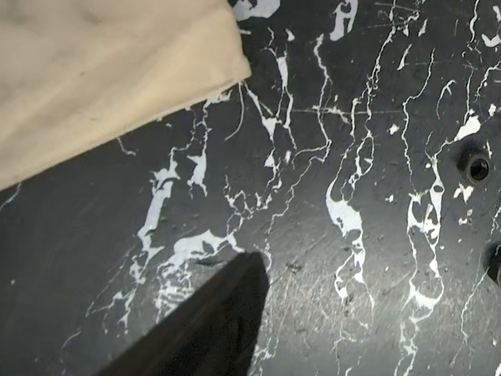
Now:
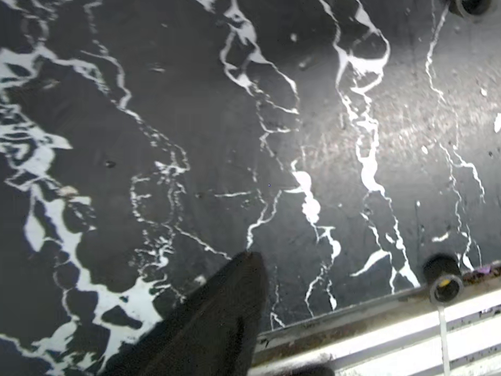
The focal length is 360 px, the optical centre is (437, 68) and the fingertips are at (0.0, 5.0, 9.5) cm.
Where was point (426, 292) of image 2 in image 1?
out of view
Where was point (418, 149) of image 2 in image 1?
out of view
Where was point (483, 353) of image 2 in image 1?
out of view
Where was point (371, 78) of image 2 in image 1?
[424, 312]
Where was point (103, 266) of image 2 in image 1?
out of view
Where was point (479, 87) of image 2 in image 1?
[492, 337]
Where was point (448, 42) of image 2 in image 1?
[480, 297]
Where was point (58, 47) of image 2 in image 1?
[240, 238]
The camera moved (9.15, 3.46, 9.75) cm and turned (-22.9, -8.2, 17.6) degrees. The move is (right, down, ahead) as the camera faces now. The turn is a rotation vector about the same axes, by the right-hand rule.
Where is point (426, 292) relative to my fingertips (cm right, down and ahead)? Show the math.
In image 1: out of view, so can't triangulate
Estimated depth ≈ 21.5 cm
Right of the camera ≈ -0.7 cm
Down from the camera ≈ 12.6 cm
From the fingertips = (right, down, depth) − fingertips = (-0.7, 12.6, 21.5) − (0.0, 5.0, 9.5) = (-0.7, 7.6, 12.0) cm
Between the fingers? no
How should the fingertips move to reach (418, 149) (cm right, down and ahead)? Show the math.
In image 1: out of view, so can't triangulate
Estimated depth ≈ 19.1 cm
Right of the camera ≈ -1.0 cm
Down from the camera ≈ 4.0 cm
From the fingertips = (right, down, depth) − fingertips = (-1.0, 4.0, 19.1) − (0.0, 5.0, 9.5) = (-1.0, -1.0, 9.6) cm
Between the fingers? no
